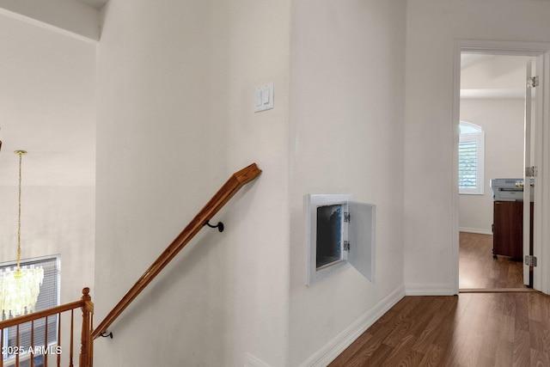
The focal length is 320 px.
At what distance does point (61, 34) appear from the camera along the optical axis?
9.37 ft

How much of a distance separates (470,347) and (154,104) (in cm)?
242

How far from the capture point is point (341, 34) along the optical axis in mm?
1667

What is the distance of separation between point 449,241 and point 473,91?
3.91m

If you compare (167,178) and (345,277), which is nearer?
(345,277)

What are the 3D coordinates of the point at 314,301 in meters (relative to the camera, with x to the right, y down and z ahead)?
(0.18, 0.56, 1.49)

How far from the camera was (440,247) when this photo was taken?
8.29 feet

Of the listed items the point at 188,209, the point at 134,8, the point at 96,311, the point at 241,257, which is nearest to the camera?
the point at 241,257

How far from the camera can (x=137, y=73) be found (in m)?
2.36

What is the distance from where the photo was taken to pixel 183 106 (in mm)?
1922

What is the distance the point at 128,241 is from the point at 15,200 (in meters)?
3.21

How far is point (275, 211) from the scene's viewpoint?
4.49 ft

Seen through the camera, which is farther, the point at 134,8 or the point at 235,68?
the point at 134,8

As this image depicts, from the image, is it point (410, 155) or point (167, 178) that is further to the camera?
point (410, 155)

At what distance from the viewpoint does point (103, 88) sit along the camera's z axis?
277 cm

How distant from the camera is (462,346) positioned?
1.71m

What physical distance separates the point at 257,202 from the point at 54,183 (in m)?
4.64

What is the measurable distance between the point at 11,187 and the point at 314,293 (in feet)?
15.8

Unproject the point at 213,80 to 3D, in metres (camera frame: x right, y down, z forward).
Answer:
(-0.33, -0.56, 1.71)

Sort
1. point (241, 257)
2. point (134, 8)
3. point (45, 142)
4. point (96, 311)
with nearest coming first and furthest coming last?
1. point (241, 257)
2. point (134, 8)
3. point (96, 311)
4. point (45, 142)

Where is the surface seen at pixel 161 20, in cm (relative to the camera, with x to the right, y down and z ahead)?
(-77, -110, 213)

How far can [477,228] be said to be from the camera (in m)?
5.88

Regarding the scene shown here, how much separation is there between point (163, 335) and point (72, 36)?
2567mm
